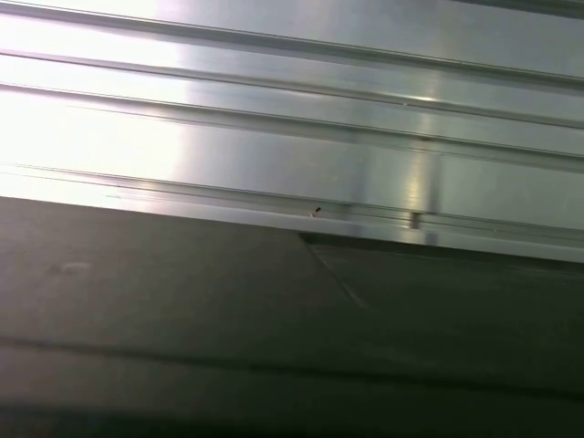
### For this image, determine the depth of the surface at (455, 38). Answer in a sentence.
The depth is 7.1 in.

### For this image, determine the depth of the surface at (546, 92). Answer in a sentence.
The depth is 7.6 in.

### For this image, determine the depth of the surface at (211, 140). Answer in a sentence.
The depth is 7.7 in.

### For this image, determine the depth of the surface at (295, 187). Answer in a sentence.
The depth is 8.0 in.

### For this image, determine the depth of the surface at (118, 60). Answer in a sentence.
The depth is 7.2 in.

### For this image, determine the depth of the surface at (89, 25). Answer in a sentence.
The depth is 7.0 in.

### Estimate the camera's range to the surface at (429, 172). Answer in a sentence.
The depth is 8.0 in.

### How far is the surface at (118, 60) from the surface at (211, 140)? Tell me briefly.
About 2.4 in apart.

